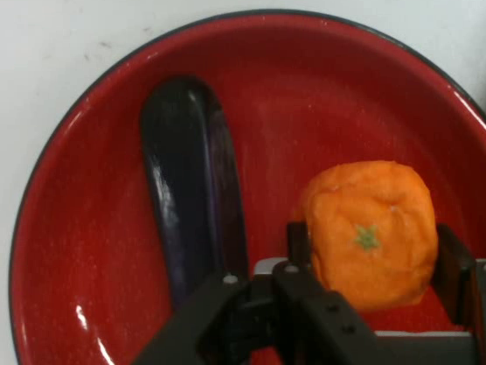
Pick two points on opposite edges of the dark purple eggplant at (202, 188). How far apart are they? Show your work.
Actual size ≈ 4.1 cm
Edges: (152, 198), (239, 181)
Size in pixels = √((239 - 152)² + (198 - 181)²) = 89 px
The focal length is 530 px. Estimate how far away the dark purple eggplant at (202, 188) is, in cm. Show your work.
Distance = focal length · actual size / size in pixels = 530 · 4.1 / 89 = 24.4 cm
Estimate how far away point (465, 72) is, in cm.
26.3
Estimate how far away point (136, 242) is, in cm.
26.8
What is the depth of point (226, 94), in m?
0.265
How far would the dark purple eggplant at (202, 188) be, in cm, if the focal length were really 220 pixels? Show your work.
Distance = focal length · actual size / size in pixels = 220 · 4.1 / 89 = 10.1 cm
